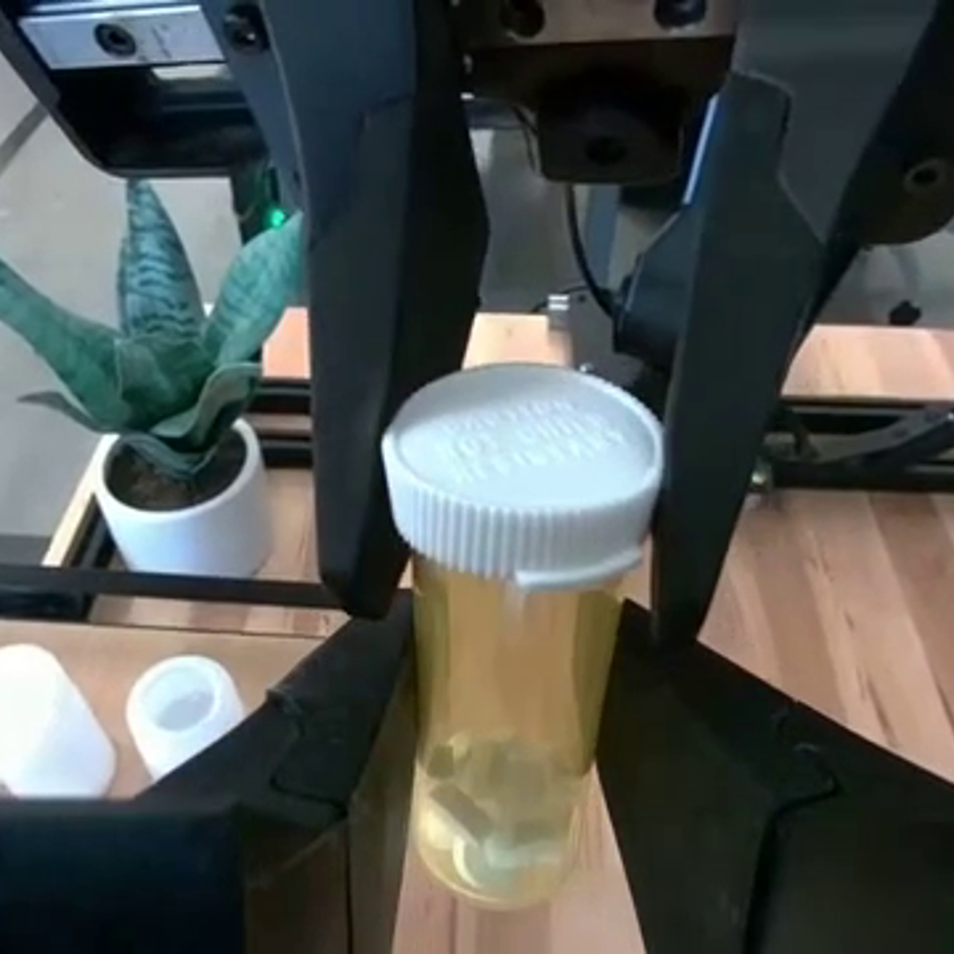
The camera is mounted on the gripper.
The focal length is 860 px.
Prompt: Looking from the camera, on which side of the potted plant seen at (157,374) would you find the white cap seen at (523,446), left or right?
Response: right

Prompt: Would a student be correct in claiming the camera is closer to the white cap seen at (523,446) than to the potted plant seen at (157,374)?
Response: yes

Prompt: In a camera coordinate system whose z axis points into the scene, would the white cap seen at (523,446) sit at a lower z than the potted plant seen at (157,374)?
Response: yes

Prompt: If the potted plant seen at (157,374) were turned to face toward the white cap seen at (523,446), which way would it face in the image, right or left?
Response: right

